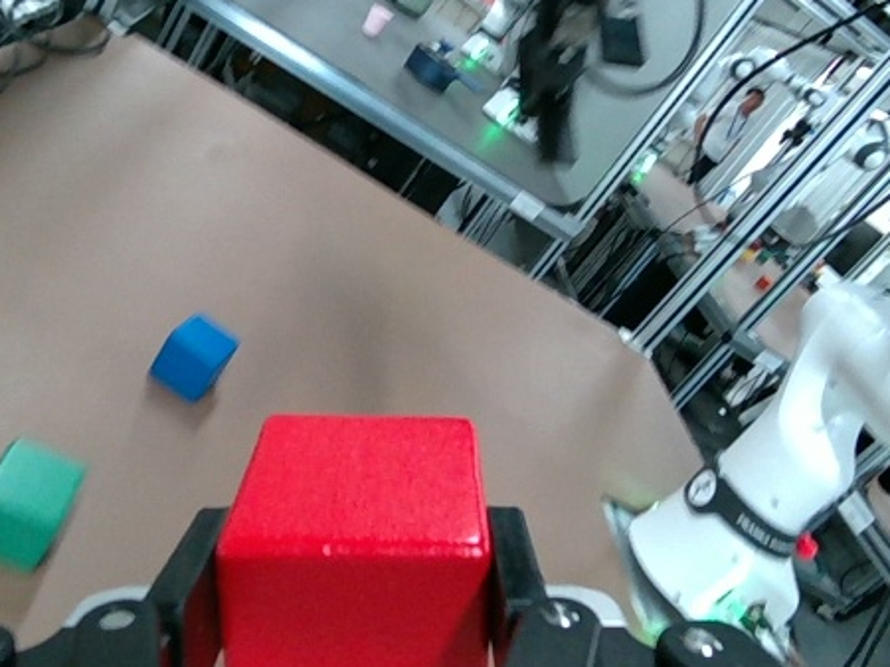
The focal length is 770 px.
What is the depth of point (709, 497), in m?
0.860
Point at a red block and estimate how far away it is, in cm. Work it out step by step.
Pixel: (353, 561)
Endpoints: (218, 570), (487, 570)
Apparent size = 487 − 218 = 269 px
True size ≈ 4.6 cm
Depth = focal length × true size / apparent size = 770 × 4.6 / 269 = 13.2 cm
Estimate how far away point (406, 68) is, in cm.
236.9
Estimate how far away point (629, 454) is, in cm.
111.3
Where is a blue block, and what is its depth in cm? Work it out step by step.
Pixel: (194, 353)
Endpoints: (171, 389), (214, 325)
Apparent size = √((214 − 171)² + (389 − 325)²) = 77 px
True size ≈ 6.6 cm
Depth = focal length × true size / apparent size = 770 × 6.6 / 77 = 66.0 cm
